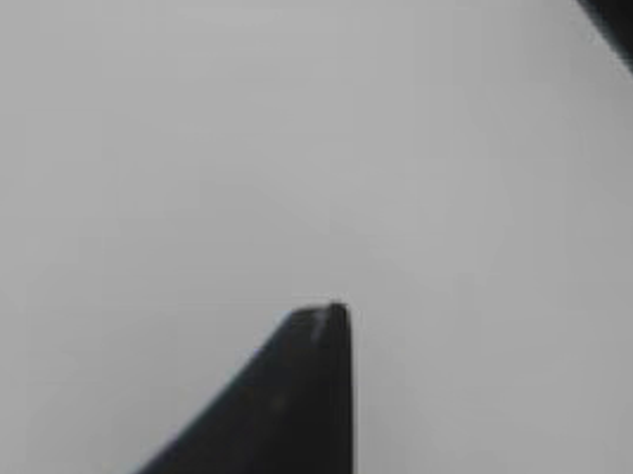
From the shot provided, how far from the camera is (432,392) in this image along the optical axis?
39.2cm

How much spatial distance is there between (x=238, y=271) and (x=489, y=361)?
0.10m

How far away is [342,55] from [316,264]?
0.333 ft

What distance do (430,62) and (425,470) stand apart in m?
0.17

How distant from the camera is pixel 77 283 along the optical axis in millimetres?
429

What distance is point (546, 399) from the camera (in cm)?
38.6

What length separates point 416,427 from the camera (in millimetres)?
386

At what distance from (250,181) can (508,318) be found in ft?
0.37

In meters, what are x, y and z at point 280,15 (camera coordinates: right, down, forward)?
(-0.016, -0.094, 0.496)

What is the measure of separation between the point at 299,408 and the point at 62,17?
434mm

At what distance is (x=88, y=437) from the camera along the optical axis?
39.6cm

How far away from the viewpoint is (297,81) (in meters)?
0.47

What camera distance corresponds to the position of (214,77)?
47.9 centimetres

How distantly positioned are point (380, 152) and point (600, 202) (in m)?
0.09

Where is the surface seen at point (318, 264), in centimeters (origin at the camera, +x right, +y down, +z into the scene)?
(0.1, 1.0, 42.4)

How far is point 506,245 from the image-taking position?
0.42m

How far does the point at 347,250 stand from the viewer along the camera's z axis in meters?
0.43

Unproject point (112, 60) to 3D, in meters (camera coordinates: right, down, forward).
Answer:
(-0.083, -0.073, 0.489)
